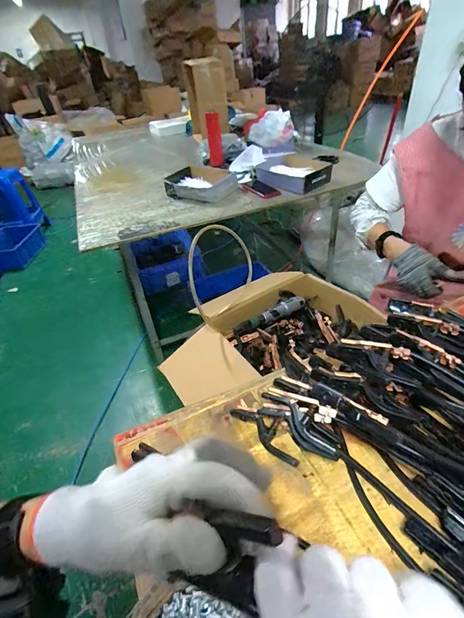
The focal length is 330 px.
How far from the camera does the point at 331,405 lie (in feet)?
1.465

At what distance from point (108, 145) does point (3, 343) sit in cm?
157.3

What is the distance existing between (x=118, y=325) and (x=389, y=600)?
221.0 cm

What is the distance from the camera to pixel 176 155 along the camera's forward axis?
6.028 ft

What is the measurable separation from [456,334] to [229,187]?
100.6 centimetres

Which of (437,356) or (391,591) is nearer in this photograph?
(391,591)

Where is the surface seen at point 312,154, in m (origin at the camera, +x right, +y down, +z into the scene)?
(0.385, -0.738, 1.591)

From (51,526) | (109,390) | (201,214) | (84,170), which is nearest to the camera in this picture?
(51,526)

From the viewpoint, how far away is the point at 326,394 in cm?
45.4

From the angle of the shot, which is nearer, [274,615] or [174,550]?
[274,615]

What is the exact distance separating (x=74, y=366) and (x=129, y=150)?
53.40 inches

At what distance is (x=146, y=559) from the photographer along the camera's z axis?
0.206 m

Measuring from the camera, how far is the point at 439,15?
1.456 m

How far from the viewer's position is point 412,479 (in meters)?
0.418

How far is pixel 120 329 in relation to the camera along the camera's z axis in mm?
2161

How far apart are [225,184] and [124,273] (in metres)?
1.699

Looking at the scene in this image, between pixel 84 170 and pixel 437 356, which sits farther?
pixel 84 170

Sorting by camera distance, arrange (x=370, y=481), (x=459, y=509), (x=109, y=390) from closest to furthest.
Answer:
(x=459, y=509) → (x=370, y=481) → (x=109, y=390)

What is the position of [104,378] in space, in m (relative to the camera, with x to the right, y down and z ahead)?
(-0.677, 0.369, 1.766)

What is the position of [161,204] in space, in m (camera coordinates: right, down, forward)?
(-0.281, -0.415, 1.322)

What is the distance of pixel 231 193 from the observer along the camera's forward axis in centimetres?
133.4

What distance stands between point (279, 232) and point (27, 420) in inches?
85.72

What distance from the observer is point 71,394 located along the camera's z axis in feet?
5.570
